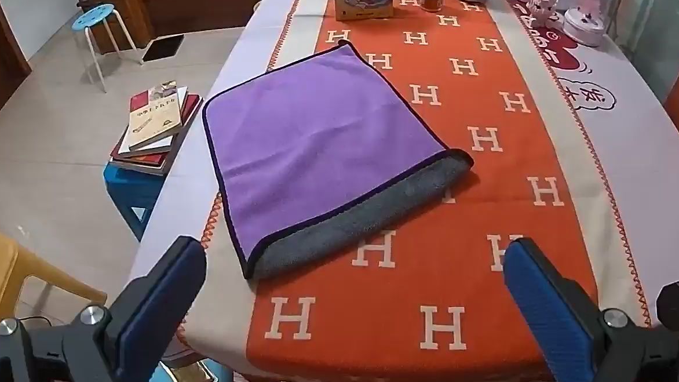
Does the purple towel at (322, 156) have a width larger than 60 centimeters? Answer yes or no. no
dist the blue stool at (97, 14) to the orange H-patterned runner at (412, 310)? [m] 2.317
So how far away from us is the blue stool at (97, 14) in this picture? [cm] 168.7
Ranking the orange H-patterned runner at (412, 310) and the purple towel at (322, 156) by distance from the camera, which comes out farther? purple towel
